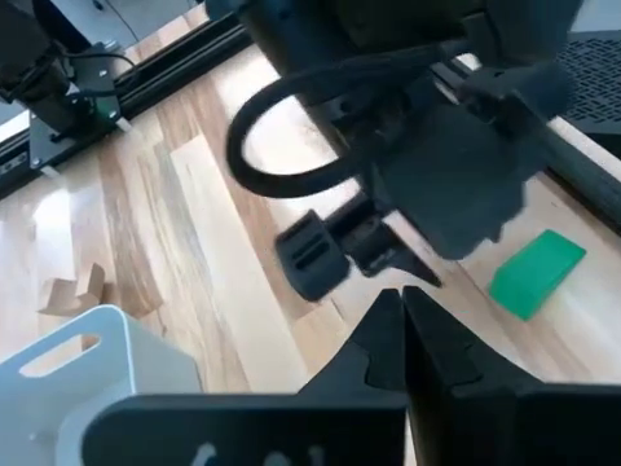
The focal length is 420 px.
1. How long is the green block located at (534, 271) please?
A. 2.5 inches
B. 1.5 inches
A.
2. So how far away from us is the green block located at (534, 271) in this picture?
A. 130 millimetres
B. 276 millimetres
B.
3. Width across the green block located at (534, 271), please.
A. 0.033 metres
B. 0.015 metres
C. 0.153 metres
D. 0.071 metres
A.
